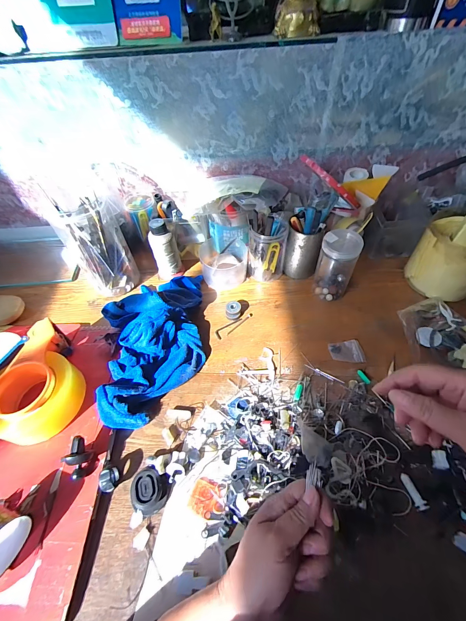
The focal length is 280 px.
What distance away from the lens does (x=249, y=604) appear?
0.688 feet

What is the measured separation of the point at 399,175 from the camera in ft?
1.939

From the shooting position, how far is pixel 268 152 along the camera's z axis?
548 mm

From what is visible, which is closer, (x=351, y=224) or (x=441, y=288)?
(x=441, y=288)

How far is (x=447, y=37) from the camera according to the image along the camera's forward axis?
0.430 m

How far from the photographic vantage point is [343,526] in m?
0.315

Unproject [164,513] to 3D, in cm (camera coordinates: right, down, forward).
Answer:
(-8.2, 24.5, 33.2)

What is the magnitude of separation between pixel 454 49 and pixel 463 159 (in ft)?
0.607

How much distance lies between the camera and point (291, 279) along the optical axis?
1.929 ft

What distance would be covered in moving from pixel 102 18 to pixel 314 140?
40.6 cm

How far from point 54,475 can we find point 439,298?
67.9 centimetres

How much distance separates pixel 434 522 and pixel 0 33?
0.950m

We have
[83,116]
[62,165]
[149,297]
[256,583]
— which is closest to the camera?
[256,583]

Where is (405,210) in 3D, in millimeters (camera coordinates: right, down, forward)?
(385, -224, 614)

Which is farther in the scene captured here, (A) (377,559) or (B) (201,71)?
(B) (201,71)

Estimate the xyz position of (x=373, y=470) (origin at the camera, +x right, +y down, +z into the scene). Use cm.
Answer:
(17.9, 20.5, 35.2)

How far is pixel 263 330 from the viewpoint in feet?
1.648

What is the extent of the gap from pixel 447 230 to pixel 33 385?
2.489 ft

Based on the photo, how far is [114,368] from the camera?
1.380 feet

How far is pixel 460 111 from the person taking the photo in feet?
1.666

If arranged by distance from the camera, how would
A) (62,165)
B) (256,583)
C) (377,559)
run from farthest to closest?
(62,165) > (377,559) > (256,583)

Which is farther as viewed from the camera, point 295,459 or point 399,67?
point 399,67

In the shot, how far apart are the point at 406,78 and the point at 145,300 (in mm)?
582
